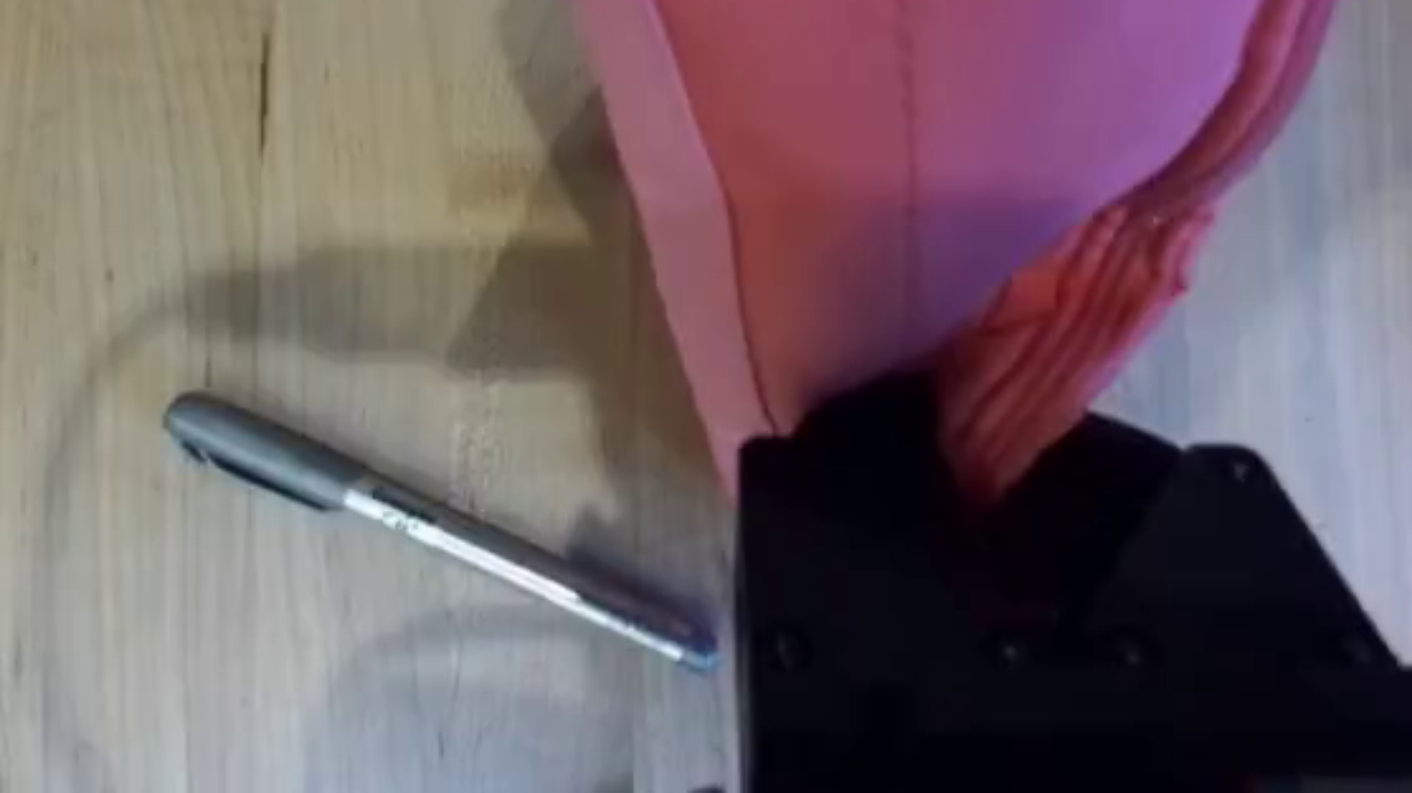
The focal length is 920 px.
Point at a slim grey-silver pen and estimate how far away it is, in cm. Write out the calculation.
Position in the image: (437, 530)
Endpoints: (165, 409), (718, 649)
Size in pixels = √((718 - 165)² + (649 - 409)²) = 603 px
Physical size ≈ 14.5 cm
Depth = focal length · physical size / size in pixels = 920 · 14.5 / 603 = 22.1 cm
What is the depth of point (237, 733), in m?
0.220
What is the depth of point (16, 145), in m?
0.220
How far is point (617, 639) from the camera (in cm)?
23.6
